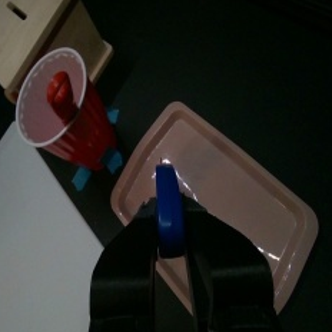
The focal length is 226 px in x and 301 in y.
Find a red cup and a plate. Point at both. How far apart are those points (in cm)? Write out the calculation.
Red cup: at (95, 131), depth ~ 28.1 cm
Plate: at (245, 191), depth ~ 25.8 cm
Gap in the image plane ~ 18.8 cm
Depth gap = 28.1 - 25.8 = 2.3 cm
Straight-line distance = sqrt(gap in the image plane**2 + depth gap**2) = sqrt(18.8**2 + 2.3**2) = 18.9 cm
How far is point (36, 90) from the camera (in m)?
0.290
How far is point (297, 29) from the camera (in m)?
0.289
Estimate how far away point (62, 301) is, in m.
0.302
